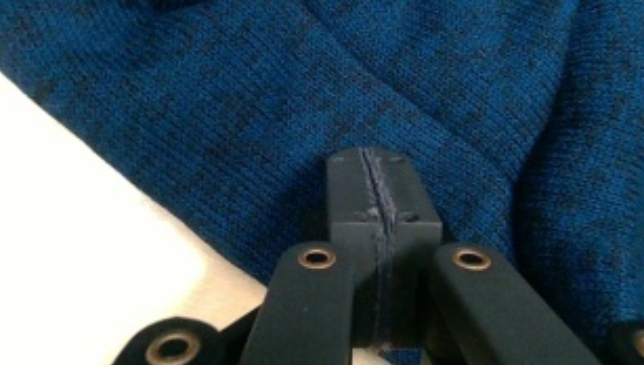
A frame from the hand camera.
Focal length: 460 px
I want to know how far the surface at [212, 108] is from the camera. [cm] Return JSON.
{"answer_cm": 11.5}

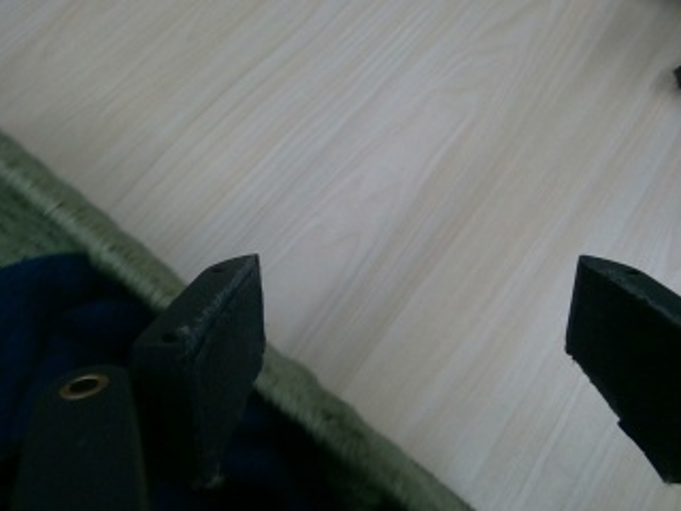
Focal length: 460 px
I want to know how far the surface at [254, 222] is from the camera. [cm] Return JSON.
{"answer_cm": 28.8}

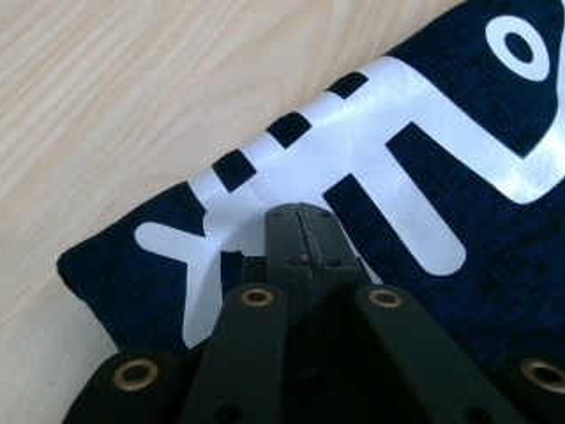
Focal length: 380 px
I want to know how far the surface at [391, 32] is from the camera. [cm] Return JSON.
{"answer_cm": 17.9}

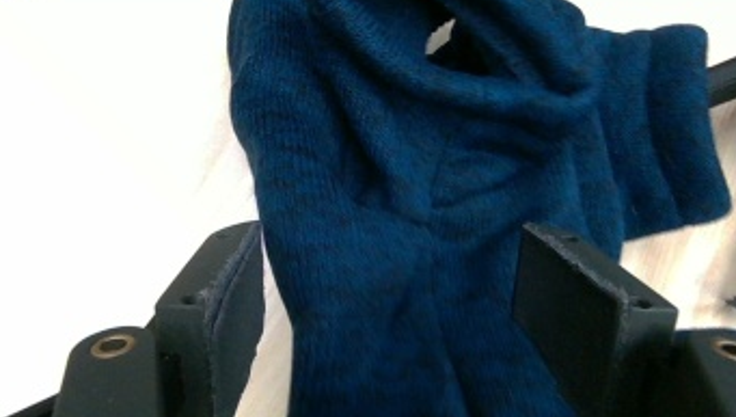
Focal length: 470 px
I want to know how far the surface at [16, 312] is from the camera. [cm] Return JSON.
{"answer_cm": 18.6}

